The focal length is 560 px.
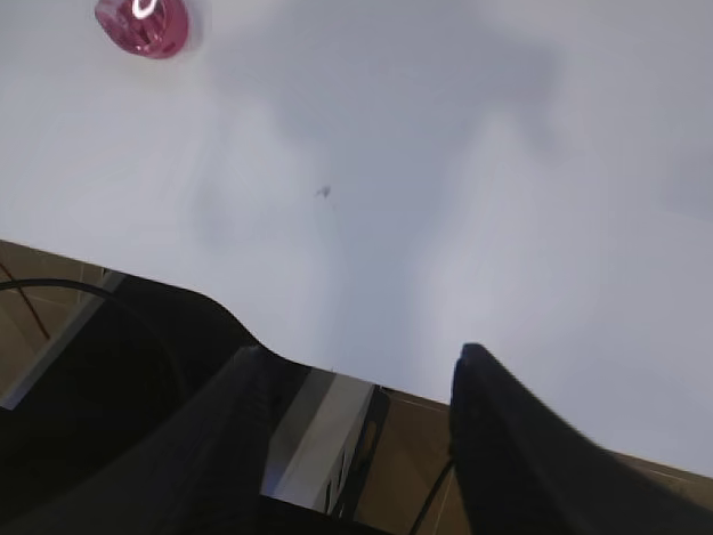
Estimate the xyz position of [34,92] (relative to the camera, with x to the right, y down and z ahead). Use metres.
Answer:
(-0.172, -0.094, 0.300)

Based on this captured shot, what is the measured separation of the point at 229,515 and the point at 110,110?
0.262 meters

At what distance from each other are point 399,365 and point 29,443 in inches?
13.83

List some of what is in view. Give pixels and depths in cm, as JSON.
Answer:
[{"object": "pink sharpener", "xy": [145, 19], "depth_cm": 26.6}]

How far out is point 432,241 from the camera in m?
0.287

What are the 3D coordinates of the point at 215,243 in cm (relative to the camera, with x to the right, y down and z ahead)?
(-7.7, -1.3, 30.5)

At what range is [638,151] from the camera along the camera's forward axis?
0.861 feet

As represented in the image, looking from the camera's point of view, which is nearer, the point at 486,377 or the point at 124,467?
the point at 124,467

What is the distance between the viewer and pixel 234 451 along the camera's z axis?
0.306 feet

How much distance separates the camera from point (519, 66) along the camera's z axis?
262 millimetres

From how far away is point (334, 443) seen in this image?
81.6cm

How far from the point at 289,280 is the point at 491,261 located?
107 millimetres

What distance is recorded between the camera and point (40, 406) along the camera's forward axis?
0.552m

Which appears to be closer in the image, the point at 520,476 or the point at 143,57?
the point at 520,476

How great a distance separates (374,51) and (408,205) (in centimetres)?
7.7

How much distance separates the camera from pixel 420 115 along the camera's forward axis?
0.273 meters

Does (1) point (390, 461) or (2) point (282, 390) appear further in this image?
(1) point (390, 461)

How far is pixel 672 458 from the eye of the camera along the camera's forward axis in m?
0.294
